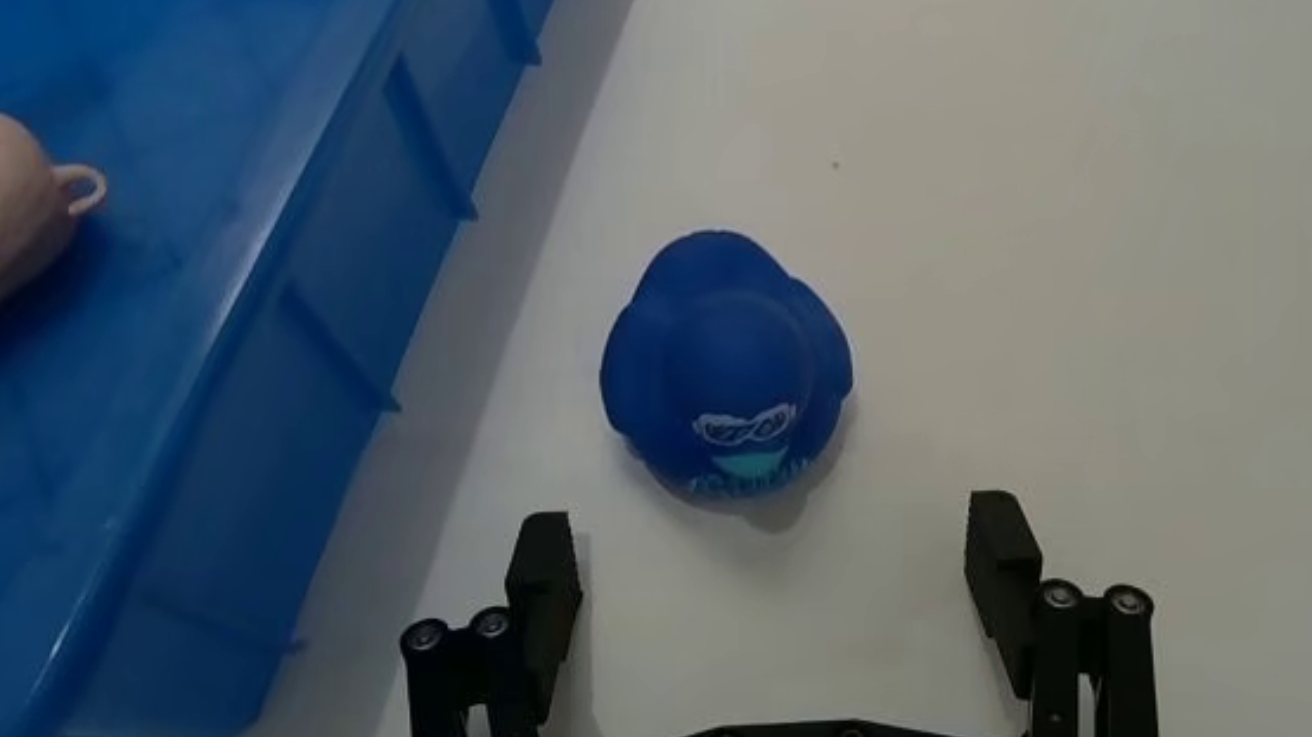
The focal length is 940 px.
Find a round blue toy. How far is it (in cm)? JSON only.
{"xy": [723, 361], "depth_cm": 15.1}
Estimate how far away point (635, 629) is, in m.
0.171
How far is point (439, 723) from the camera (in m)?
0.133
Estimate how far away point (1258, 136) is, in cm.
23.1
